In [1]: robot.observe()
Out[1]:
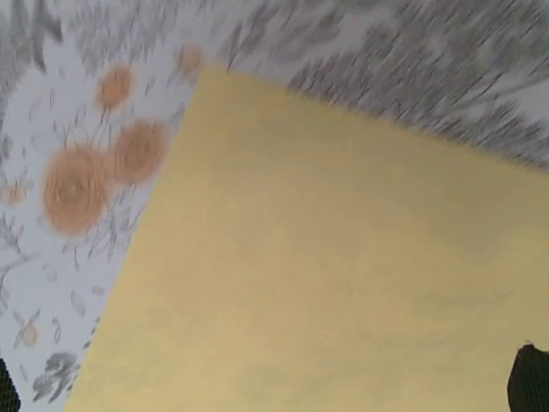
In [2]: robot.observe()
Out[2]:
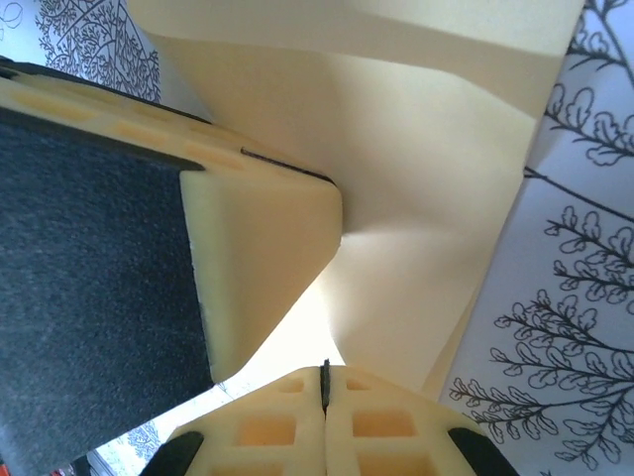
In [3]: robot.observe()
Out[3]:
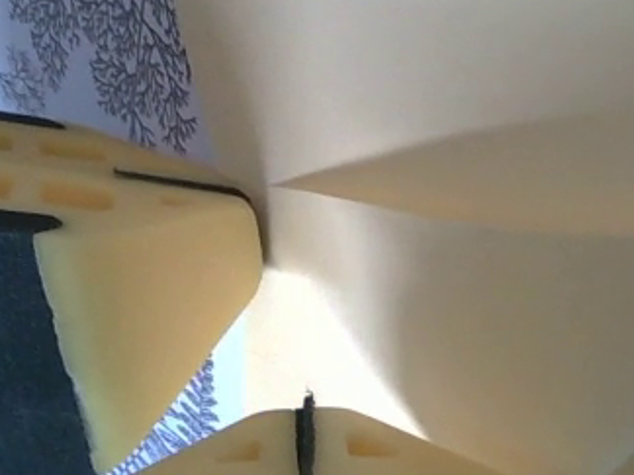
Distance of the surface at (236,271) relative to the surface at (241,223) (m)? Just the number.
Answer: 0.007
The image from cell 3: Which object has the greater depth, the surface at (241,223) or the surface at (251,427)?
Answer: surface at (241,223)
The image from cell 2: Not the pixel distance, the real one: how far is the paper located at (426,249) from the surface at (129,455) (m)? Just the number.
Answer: 0.260
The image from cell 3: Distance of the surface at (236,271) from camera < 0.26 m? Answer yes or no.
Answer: Yes.
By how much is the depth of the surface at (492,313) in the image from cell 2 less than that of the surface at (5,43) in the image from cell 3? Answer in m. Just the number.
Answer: 0.096
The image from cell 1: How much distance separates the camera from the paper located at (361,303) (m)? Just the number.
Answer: 0.202
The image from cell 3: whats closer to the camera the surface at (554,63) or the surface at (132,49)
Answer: surface at (554,63)
